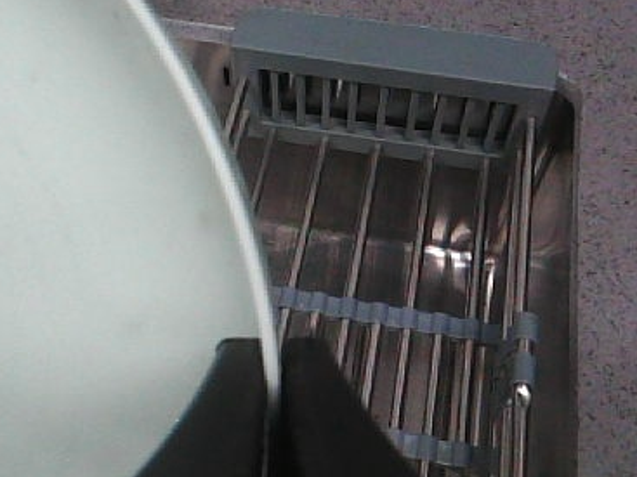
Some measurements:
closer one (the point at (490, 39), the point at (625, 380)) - The point at (625, 380)
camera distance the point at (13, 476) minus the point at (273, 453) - 5.2cm
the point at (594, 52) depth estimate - 49.3cm
